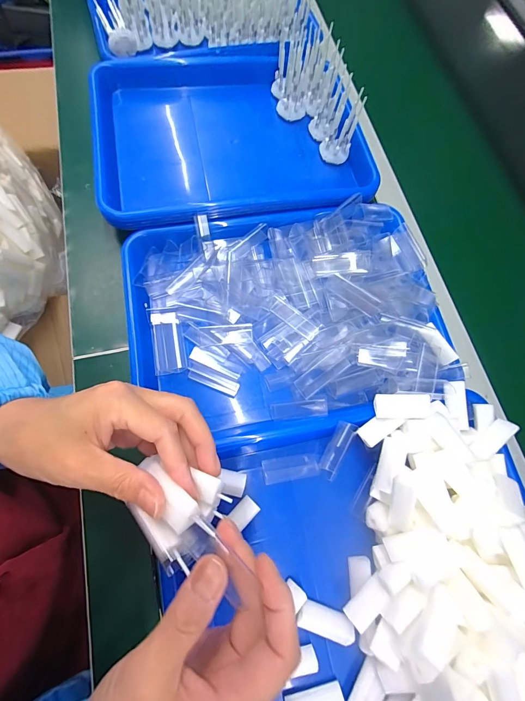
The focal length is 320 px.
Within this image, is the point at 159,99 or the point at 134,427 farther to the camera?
the point at 159,99

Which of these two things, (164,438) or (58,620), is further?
(58,620)

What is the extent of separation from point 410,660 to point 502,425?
0.660 ft

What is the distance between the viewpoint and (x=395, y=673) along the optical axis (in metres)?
0.231

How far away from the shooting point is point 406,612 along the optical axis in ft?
0.784

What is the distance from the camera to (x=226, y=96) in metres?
0.449

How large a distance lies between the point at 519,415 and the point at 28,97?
2.005m

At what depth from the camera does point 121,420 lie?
198 mm

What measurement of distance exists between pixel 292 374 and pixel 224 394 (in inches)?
2.90

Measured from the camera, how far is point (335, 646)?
264mm

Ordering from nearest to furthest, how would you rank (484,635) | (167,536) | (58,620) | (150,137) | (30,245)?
(167,536), (484,635), (58,620), (150,137), (30,245)

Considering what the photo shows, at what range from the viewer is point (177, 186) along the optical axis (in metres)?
0.388

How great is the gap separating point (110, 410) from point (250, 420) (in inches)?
5.95

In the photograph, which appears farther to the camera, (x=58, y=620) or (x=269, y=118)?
(x=269, y=118)

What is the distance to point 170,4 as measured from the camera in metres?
0.492

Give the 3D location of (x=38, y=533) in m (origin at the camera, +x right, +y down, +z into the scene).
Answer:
(-0.169, 0.138, 0.239)

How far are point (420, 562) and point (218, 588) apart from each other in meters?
0.168

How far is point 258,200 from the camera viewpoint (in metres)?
0.358

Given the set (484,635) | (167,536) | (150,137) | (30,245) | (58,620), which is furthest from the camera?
(30,245)

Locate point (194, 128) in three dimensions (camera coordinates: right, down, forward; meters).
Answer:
(-0.090, -0.293, 0.417)

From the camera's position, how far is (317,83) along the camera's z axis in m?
0.424

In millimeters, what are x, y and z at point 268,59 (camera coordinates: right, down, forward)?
(9, -399, 433)

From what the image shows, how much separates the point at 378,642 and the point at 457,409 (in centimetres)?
20.6
